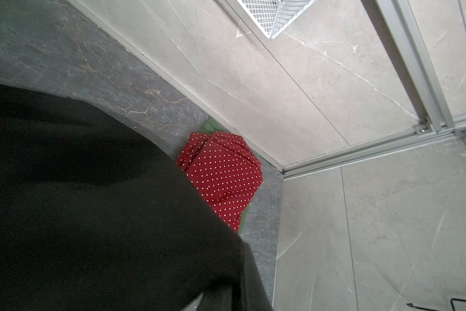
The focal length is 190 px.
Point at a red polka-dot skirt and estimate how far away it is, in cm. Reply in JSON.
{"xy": [218, 162], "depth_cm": 42.2}
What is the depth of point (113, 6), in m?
0.40
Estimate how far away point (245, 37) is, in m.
0.38
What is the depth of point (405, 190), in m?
0.43
